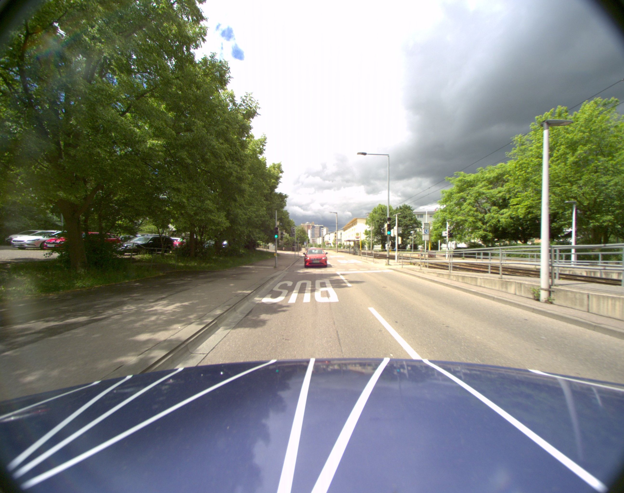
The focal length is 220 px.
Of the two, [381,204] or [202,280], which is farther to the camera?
[381,204]

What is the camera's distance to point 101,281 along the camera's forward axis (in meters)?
8.71

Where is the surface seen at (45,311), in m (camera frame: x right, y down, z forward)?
(-6.40, 1.48, 5.23)

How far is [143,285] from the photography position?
8688mm

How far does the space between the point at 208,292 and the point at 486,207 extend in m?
27.1

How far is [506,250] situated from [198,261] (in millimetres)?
27718

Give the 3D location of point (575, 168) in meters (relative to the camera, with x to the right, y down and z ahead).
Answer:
(19.34, -5.93, 16.17)

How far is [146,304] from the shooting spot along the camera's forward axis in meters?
5.89

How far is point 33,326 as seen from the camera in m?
4.23

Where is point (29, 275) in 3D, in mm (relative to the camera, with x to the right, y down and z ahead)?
(-10001, 919, 7707)

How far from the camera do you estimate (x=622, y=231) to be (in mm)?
15502

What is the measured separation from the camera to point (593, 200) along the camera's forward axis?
14.0 metres

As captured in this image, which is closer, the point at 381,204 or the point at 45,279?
the point at 45,279

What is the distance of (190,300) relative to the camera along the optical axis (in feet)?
20.4

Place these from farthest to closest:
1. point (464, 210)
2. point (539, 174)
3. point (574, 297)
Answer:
point (464, 210) → point (539, 174) → point (574, 297)

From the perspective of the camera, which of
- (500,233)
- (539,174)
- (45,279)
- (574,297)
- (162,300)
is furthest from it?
(500,233)

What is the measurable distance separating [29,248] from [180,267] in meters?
11.3

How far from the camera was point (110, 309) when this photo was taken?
542 centimetres

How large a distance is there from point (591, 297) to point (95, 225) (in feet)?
59.1

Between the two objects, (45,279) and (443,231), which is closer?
(45,279)

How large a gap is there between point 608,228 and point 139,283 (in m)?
27.1

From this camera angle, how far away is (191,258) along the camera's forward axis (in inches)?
650

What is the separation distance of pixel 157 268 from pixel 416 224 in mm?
53203
